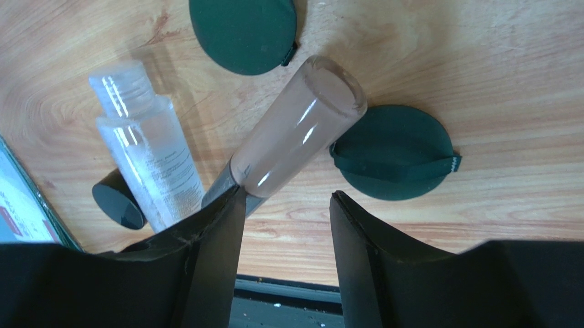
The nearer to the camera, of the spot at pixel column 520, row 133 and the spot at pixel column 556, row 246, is the spot at pixel column 556, row 246.
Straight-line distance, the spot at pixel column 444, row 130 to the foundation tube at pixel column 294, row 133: 6.4 cm.
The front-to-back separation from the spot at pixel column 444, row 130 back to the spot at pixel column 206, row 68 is 2.9 cm.
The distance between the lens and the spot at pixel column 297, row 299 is 26.4 cm.
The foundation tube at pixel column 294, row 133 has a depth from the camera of 12.0 cm.
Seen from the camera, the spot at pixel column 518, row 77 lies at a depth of 10.7 cm.
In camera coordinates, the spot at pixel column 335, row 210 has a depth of 13.0 cm.
